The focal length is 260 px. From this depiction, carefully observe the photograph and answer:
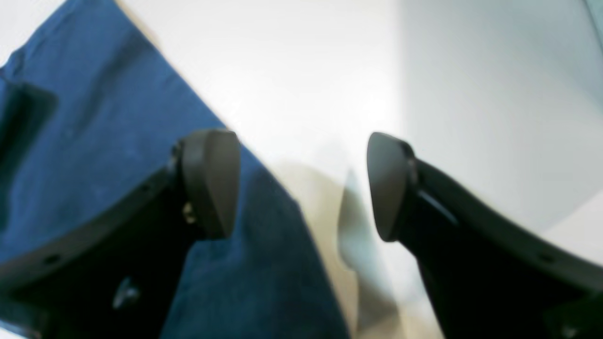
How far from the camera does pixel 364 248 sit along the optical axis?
4.88 inches

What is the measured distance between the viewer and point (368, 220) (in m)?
0.127

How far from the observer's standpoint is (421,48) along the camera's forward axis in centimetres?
14.7

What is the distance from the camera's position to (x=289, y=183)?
0.134 m

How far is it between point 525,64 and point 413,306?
142 millimetres

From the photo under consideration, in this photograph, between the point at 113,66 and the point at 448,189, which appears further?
the point at 113,66

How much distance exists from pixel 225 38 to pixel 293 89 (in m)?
0.056

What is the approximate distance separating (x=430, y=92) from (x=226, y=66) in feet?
0.384

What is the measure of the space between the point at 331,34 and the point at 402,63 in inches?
1.77

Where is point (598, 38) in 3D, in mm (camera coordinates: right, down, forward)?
(168, -75, 142)

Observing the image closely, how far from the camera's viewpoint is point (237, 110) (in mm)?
146

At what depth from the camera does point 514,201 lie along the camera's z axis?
0.404 feet

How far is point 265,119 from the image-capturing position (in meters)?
0.143

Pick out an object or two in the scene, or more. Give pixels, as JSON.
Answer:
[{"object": "T-shirt", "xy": [95, 141]}]

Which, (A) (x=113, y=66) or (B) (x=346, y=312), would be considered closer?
(B) (x=346, y=312)

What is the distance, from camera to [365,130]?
13.8 centimetres

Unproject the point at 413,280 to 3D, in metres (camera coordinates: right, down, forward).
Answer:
(0.051, 0.051, 0.118)
